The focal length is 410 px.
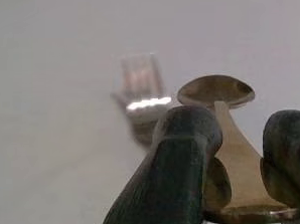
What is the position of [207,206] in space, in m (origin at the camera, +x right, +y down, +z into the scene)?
(0.011, 0.018, 0.077)

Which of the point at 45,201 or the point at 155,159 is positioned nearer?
the point at 155,159

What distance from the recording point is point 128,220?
0.210ft

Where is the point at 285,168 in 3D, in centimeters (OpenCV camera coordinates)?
(2.7, 1.1, 8.0)

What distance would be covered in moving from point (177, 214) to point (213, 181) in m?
0.03

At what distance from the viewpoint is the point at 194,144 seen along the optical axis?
0.08 meters

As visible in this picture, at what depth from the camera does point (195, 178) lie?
2.70 inches

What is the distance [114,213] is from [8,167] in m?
0.16

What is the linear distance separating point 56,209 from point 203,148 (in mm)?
127

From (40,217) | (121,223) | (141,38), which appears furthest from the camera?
(141,38)

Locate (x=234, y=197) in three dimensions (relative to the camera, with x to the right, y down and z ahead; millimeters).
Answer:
(16, 16, 79)

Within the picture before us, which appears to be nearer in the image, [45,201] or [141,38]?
[45,201]

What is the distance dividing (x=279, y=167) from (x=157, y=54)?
205 millimetres

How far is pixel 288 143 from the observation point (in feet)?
0.26

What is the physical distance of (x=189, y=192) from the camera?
6.6 cm

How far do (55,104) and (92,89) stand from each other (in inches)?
0.90

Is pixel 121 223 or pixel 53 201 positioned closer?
pixel 121 223

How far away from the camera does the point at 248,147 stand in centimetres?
10.1

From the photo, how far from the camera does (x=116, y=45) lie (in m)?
0.30

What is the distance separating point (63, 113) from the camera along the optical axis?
9.66 inches

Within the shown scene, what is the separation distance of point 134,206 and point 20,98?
0.696ft

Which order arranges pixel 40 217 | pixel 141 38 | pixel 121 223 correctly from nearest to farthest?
pixel 121 223
pixel 40 217
pixel 141 38

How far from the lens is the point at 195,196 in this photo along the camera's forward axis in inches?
2.60
